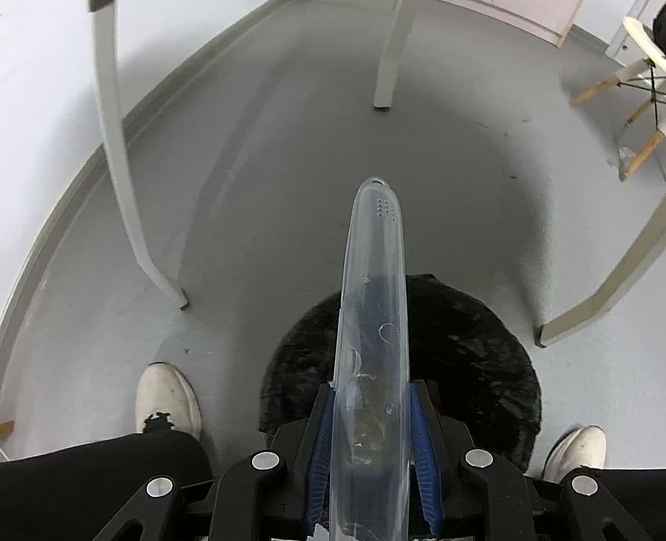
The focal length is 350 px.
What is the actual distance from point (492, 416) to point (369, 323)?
0.26 metres

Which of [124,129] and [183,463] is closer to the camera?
[183,463]

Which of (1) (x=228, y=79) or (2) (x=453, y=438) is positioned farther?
(1) (x=228, y=79)

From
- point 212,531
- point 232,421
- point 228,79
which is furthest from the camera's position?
point 228,79

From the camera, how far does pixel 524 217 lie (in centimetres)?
69.9

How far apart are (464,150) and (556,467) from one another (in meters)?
0.72

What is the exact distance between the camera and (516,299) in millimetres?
609

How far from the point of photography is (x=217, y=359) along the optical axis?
21.68 inches

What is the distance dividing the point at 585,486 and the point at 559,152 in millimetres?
1048

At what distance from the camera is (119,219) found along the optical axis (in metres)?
0.68

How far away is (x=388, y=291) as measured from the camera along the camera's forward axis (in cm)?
15.7

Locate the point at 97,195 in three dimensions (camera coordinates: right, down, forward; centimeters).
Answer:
(-58.0, -20.1, 71.3)

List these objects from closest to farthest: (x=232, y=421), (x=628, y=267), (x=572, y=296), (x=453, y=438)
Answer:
(x=453, y=438), (x=628, y=267), (x=232, y=421), (x=572, y=296)

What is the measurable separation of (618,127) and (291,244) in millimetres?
1320

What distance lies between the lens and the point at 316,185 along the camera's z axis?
71.2cm

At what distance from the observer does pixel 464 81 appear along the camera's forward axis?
93.5 centimetres

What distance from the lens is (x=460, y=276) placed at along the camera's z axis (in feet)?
2.05

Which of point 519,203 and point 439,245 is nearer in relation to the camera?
point 439,245

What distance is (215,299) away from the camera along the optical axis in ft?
1.96

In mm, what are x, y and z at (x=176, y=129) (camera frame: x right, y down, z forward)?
(-410, -372, 801)

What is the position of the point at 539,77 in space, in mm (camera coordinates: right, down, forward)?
(749, -770, 1024)

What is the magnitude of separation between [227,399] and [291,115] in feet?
2.17

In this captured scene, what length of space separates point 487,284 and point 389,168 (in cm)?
32.2
